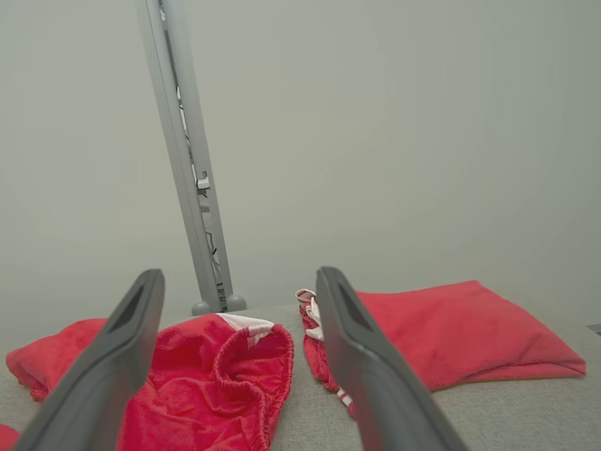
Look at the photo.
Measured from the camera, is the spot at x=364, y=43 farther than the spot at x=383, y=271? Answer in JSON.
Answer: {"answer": false}
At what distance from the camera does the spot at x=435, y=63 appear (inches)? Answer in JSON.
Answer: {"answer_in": 25.3}
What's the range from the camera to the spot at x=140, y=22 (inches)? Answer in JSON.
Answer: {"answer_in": 22.2}
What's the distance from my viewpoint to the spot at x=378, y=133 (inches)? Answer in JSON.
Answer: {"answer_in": 26.3}
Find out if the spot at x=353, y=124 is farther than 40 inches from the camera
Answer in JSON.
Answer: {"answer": false}
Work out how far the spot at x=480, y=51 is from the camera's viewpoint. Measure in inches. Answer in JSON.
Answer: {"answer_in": 25.3}
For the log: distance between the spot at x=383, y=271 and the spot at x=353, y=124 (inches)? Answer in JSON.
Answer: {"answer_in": 11.1}
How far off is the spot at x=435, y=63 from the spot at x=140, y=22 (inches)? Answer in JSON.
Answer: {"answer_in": 18.9}
